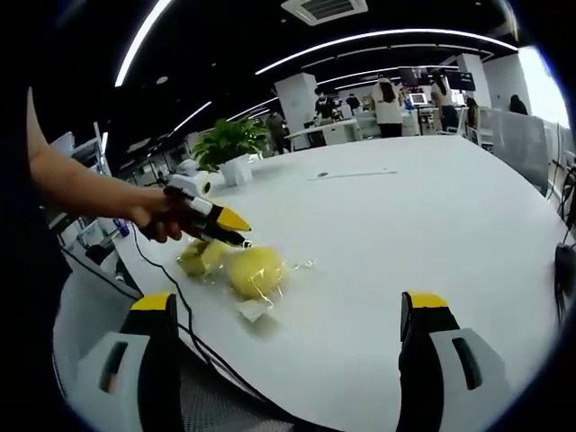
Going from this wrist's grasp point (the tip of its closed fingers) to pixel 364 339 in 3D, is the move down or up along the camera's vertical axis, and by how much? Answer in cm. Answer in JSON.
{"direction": "down", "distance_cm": 7.2}

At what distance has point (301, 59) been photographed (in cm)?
380.3

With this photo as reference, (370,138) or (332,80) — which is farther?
(332,80)

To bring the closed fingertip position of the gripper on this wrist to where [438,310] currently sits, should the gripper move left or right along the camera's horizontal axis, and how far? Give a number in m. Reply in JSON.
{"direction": "right", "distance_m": 0.063}

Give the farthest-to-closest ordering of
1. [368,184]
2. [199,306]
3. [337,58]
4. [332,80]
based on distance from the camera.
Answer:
1. [332,80]
2. [337,58]
3. [368,184]
4. [199,306]

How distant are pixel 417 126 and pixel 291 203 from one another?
10.586 feet

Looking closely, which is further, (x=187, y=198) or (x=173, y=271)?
(x=173, y=271)

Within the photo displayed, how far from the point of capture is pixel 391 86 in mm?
1886

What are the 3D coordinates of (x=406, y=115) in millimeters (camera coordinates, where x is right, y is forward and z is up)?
(1833, 2280, 1508)

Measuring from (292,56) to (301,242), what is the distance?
4387 mm

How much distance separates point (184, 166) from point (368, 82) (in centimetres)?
700.7

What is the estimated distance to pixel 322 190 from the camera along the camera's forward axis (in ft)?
1.68

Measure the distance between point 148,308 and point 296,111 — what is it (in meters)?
6.01

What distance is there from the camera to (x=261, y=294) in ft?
0.76

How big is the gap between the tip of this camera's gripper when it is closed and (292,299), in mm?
113

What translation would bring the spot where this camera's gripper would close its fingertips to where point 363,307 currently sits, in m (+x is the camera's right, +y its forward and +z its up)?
(0.071, 0.054, -0.052)

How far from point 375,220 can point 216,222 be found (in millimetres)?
273

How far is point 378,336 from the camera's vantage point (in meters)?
0.14

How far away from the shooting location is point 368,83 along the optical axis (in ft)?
16.39

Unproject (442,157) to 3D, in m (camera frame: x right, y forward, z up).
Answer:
(0.528, 0.477, 0.189)

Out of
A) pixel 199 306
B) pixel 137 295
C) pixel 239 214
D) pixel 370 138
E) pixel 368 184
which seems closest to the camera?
pixel 199 306

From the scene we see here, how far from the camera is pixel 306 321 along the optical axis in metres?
0.19

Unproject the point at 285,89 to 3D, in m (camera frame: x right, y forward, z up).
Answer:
(-0.114, 4.991, 3.775)

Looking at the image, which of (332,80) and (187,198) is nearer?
(187,198)

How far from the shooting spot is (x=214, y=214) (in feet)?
0.94

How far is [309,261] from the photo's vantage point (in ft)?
0.92

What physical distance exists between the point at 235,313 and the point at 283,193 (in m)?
0.41
